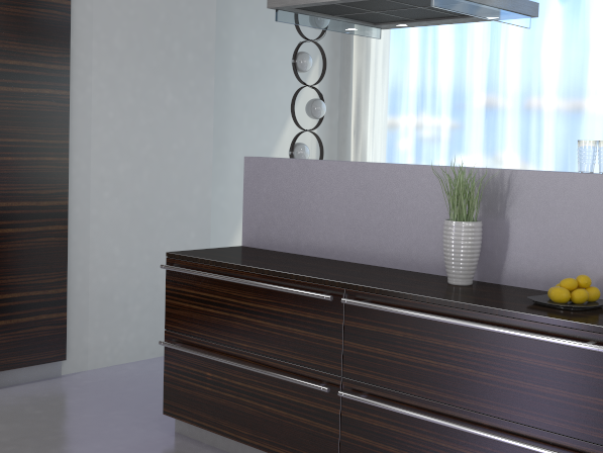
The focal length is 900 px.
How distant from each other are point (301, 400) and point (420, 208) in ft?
3.03

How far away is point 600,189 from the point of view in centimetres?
317

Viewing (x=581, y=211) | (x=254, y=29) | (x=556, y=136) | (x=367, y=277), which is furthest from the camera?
(x=254, y=29)

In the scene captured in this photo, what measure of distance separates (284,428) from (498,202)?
1.25 meters

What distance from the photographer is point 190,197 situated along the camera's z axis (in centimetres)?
577

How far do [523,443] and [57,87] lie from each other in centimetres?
328

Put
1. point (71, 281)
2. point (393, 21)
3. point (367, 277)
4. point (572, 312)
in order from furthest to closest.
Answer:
point (71, 281), point (393, 21), point (367, 277), point (572, 312)

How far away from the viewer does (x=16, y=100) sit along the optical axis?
4781 mm

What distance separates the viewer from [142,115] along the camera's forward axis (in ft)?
17.9

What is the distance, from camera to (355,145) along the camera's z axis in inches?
305

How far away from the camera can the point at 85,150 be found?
5182 millimetres

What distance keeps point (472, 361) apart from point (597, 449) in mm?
494

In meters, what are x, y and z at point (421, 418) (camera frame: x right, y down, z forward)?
(0.42, 0.66, 3.12)

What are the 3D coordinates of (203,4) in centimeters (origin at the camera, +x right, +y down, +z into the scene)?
(-63, -142, 571)

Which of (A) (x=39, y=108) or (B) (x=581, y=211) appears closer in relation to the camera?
(B) (x=581, y=211)

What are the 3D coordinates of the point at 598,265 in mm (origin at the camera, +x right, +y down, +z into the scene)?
(1063, 139, 3188)

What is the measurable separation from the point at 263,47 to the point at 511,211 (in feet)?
14.0

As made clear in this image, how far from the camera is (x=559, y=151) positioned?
6421 millimetres

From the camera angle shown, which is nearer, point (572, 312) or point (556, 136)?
point (572, 312)

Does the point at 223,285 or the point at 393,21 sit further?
the point at 393,21

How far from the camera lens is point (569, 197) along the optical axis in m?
3.25

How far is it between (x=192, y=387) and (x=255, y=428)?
42 centimetres

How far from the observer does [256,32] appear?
284 inches
